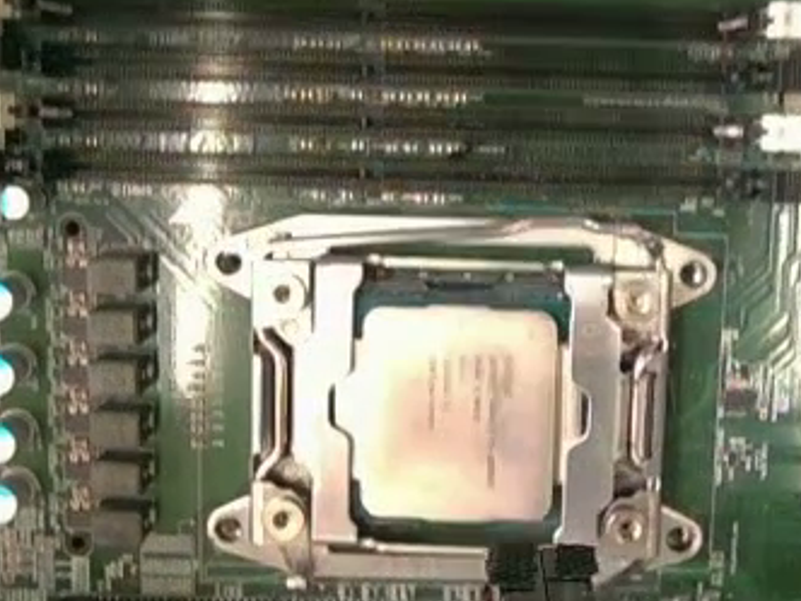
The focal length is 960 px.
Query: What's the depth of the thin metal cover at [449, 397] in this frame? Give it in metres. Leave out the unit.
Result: 0.188
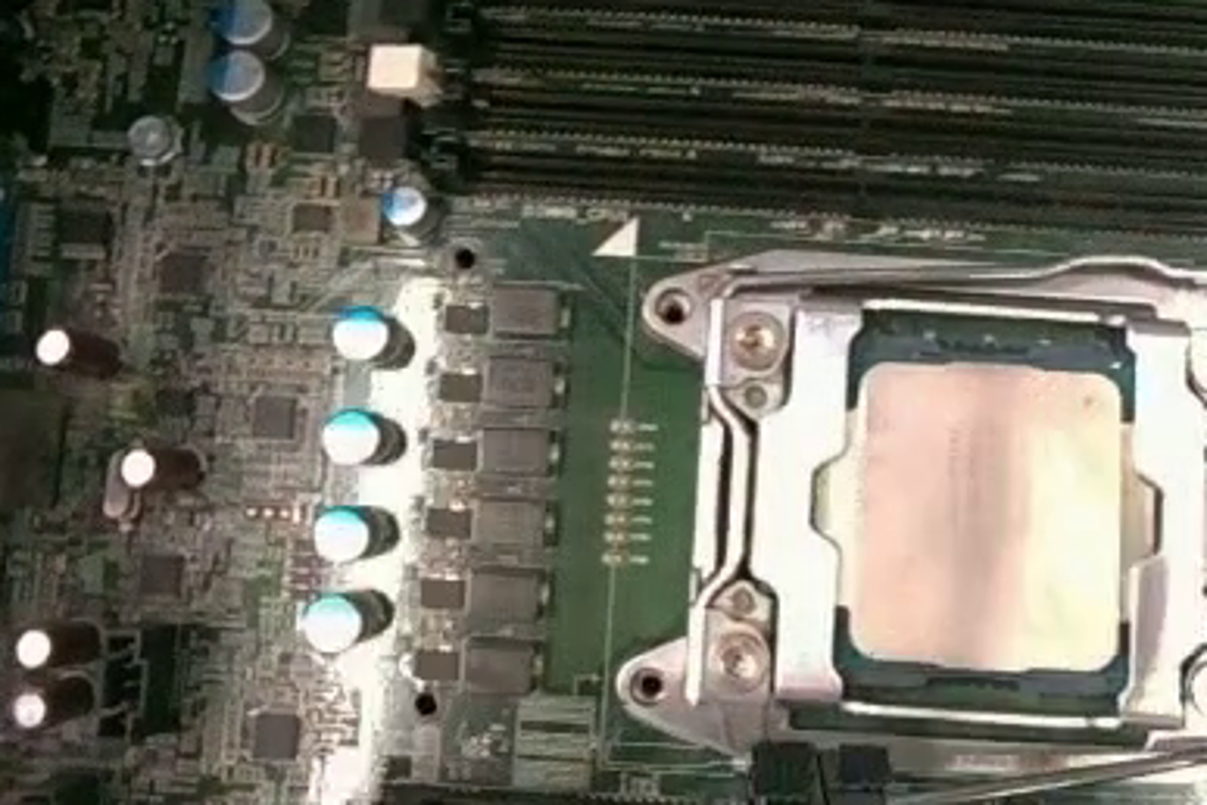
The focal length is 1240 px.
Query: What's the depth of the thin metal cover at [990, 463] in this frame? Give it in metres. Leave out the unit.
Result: 0.178
